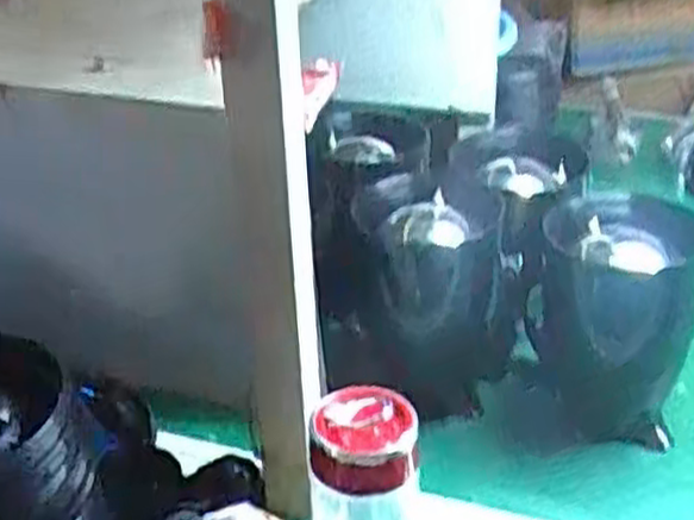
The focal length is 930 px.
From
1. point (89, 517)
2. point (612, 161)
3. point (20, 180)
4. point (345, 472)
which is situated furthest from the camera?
point (612, 161)

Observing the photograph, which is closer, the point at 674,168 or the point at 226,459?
the point at 226,459

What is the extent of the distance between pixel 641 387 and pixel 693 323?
0.076 metres

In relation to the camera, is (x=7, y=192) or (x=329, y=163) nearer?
(x=7, y=192)

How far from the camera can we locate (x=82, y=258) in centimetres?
89.7

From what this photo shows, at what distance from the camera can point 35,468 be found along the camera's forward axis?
56.3 cm

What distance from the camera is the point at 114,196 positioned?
82.6 cm

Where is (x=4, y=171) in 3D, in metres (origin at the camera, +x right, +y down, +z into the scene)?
(-0.284, -0.073, 0.776)

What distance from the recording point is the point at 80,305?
94.9 cm

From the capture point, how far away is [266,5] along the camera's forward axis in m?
0.564

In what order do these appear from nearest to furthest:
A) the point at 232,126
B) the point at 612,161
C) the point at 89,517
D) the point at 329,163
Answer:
1. the point at 89,517
2. the point at 232,126
3. the point at 329,163
4. the point at 612,161

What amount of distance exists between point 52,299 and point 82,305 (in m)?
0.032

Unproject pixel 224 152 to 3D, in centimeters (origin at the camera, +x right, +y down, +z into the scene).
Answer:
(-10.0, -8.7, 76.0)

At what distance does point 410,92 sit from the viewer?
1.255 metres

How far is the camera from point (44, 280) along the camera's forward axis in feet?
2.952

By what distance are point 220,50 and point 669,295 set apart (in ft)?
1.383

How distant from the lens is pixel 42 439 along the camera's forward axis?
21.86 inches

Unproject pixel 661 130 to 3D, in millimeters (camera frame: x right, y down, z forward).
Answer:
(457, -189, 1345)

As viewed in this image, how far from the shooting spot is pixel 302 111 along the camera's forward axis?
0.615 m

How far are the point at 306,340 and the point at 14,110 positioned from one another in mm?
275

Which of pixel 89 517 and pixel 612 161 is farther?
pixel 612 161

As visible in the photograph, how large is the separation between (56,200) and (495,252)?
398 mm

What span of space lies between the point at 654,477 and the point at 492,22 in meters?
0.710
